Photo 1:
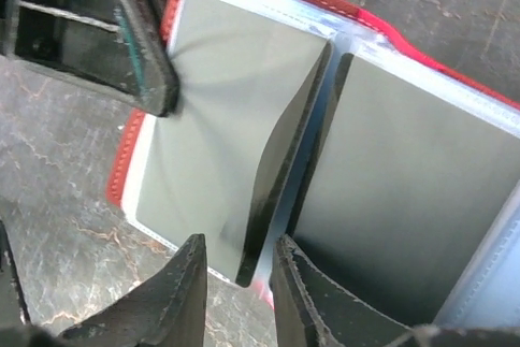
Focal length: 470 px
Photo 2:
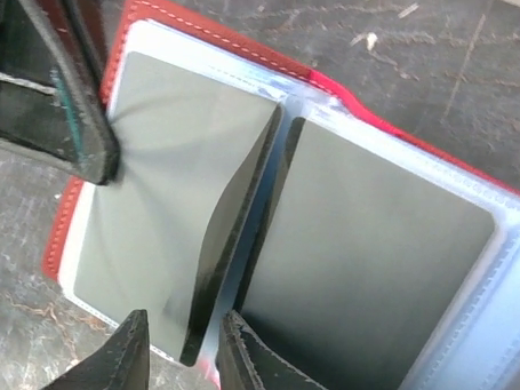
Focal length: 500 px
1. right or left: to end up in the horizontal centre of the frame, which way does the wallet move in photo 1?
left
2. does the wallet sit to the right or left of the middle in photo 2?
right
